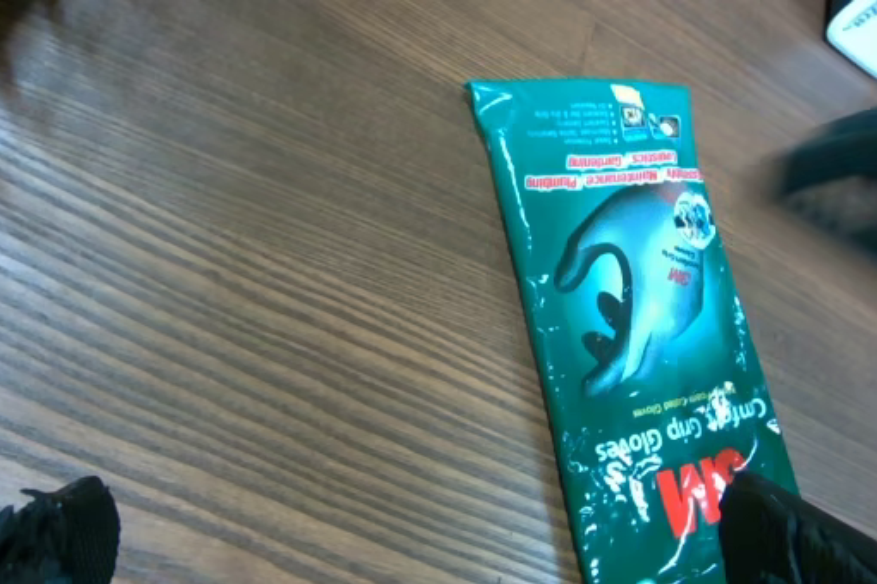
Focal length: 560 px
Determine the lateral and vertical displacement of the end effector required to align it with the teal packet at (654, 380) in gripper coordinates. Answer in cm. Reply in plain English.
The sideways and vertical offset from the gripper's axis to the teal packet at (654, 380) is 10.8 centimetres to the right and 7.6 centimetres down.
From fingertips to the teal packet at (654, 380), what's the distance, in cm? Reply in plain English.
From the fingertips, the distance to the teal packet at (654, 380) comes to 20.3 centimetres.
